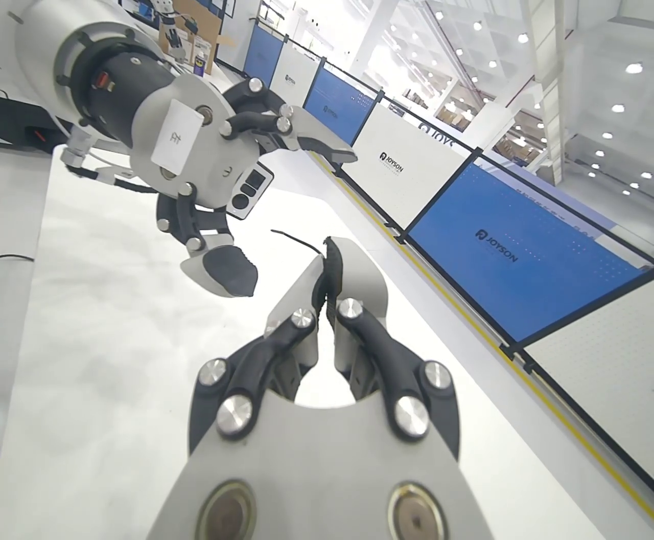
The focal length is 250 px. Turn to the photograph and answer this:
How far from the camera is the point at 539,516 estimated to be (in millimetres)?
318

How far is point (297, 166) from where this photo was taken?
256.8cm

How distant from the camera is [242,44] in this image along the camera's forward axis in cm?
391.0

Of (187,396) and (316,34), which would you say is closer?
(187,396)

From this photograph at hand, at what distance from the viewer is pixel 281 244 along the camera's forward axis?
47.6cm

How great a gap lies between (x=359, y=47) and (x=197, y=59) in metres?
4.81

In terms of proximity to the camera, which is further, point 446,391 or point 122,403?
point 122,403

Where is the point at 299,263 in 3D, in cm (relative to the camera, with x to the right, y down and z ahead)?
(-6.2, 0.7, 46.1)

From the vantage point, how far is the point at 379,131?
8.534 ft

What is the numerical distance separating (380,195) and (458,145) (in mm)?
873

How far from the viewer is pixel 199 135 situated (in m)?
0.14

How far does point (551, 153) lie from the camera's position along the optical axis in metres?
5.11

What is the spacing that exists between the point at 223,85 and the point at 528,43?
5.24 metres

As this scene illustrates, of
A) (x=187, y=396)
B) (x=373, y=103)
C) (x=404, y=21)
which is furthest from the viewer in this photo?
(x=404, y=21)

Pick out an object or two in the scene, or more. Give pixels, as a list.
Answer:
- thin black zip tie (298, 241)

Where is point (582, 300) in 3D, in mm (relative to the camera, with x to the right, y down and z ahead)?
(1764, 285, 1621)

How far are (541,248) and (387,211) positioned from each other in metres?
1.40

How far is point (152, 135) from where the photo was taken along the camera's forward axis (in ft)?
0.45
